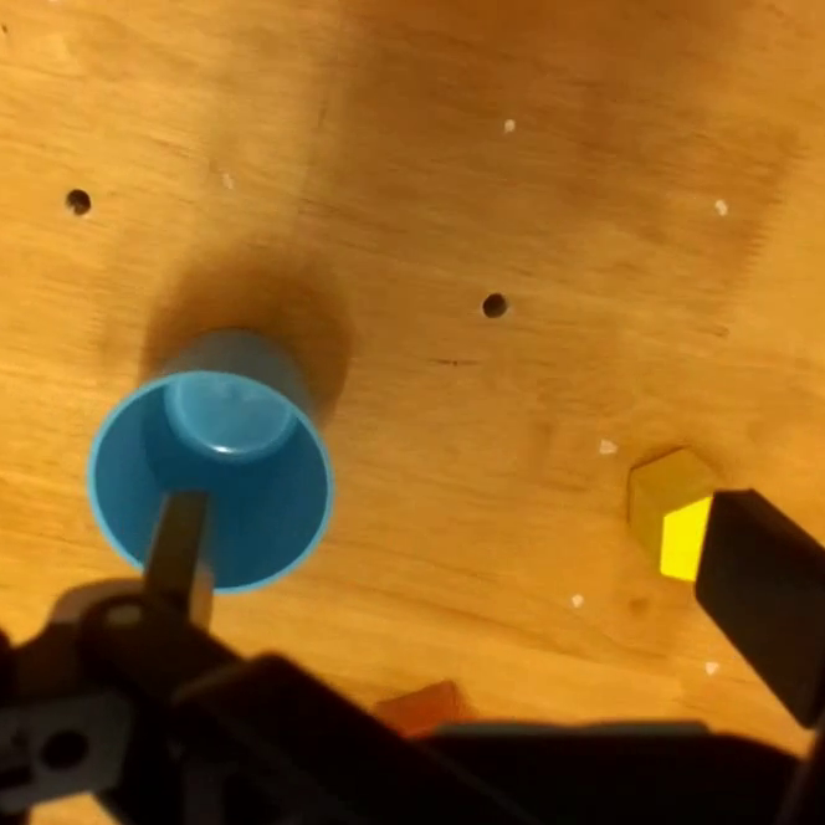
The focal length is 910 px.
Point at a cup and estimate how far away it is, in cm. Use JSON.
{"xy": [213, 433], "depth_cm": 37.4}
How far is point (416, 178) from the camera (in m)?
0.33
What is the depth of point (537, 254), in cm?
33.9
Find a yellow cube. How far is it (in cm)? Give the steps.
Location: (676, 480)
Edges: (654, 561), (680, 449)
Size in the image = sqrt((680 - 654)**2 + (561 - 449)**2) = 115 px
Physical size ~ 4.6 cm
Distance = focal length * physical size / size in the image = 910 * 4.6 / 115 = 36.4 cm
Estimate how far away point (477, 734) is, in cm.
9.9
